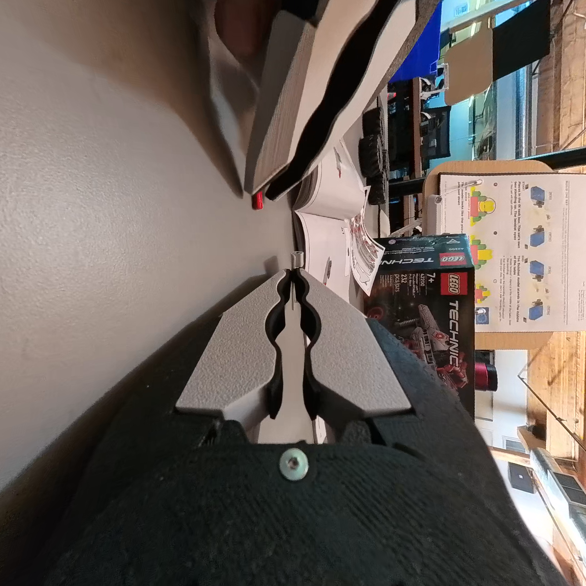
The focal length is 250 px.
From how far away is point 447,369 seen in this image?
33.6 cm

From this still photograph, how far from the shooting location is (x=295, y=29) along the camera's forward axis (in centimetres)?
7.8

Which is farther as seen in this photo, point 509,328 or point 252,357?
point 509,328

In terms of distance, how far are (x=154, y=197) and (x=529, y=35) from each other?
7.177 ft

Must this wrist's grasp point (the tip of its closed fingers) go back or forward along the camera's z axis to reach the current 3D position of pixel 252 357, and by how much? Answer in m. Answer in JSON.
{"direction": "back", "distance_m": 0.074}

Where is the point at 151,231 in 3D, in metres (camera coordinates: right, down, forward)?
(-0.049, -0.021, 0.084)

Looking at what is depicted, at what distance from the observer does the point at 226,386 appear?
0.07 metres

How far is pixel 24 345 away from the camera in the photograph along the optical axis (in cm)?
5.7

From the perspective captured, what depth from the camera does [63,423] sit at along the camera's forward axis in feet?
0.21

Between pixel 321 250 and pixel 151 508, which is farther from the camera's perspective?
pixel 321 250

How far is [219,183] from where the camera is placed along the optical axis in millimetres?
113

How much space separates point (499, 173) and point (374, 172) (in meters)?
0.26

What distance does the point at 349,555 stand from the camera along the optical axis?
0.04m

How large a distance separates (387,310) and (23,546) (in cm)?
37.2

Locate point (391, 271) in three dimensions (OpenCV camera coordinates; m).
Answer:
(0.144, -0.032, 0.360)

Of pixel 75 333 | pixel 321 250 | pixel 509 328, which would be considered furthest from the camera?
pixel 509 328

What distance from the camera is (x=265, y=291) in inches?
4.31

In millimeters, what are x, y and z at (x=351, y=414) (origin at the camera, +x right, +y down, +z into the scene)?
(15, 32, 65)

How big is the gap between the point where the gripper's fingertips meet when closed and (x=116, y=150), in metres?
0.10

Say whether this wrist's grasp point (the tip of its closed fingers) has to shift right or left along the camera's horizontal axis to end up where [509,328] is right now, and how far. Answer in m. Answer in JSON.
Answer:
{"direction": "right", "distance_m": 0.395}

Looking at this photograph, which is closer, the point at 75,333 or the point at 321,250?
the point at 75,333

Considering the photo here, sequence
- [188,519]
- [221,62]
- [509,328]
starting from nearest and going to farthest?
[188,519] → [221,62] → [509,328]

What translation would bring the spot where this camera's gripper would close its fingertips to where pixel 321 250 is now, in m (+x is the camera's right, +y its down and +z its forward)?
(0.024, -0.021, 0.053)

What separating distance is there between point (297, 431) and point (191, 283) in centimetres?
14.0

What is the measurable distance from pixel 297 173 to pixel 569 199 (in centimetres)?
59.4

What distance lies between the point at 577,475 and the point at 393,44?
23.132ft

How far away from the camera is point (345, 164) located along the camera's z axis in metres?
0.22
